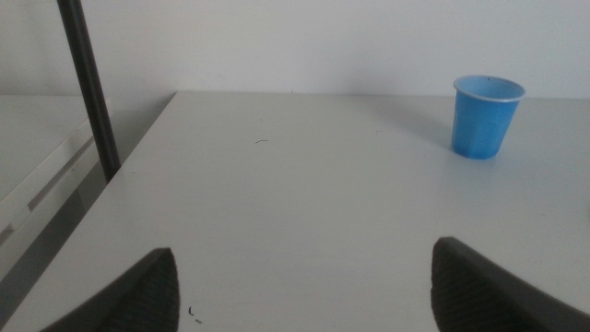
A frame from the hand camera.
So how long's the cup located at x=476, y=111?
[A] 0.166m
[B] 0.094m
B
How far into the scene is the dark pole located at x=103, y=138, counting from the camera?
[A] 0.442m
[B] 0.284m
A
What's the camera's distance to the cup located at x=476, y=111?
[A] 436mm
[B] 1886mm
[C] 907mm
A
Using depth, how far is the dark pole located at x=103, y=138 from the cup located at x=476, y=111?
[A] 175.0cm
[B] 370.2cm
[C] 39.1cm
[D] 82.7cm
C
